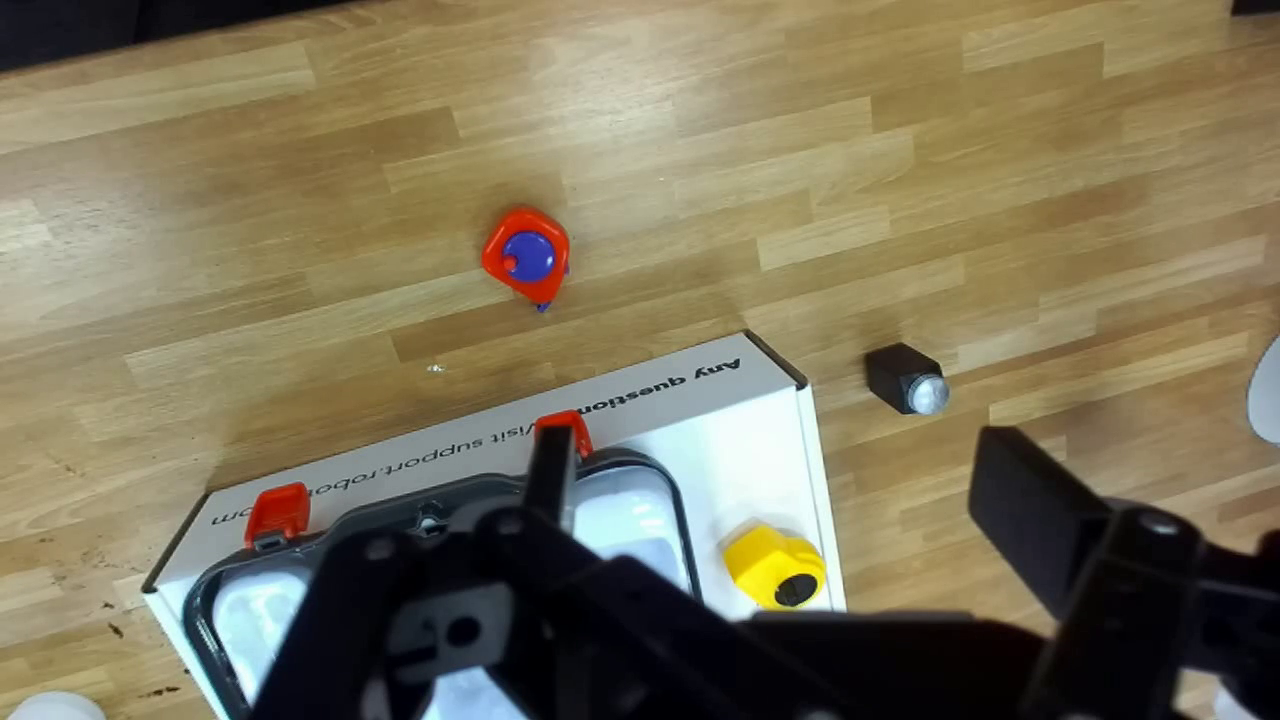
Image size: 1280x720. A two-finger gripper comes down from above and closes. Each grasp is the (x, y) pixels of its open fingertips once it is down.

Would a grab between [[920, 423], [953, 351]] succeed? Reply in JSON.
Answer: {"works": false, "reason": "slips"}

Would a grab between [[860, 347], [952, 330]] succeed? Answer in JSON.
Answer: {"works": false, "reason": "misses"}

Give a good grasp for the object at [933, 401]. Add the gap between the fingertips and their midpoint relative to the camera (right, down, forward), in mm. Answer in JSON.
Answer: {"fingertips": [[881, 415], [937, 347]], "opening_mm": 67, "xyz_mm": [209, 14, 570]}

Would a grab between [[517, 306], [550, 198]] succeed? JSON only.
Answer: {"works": true}

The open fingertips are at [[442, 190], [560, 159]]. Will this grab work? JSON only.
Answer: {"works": false, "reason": "misses"}

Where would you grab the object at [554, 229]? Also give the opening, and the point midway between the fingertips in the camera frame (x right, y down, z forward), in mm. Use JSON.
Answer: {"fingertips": [[469, 269], [581, 238]], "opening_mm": 80, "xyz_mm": [-79, -76, 505]}

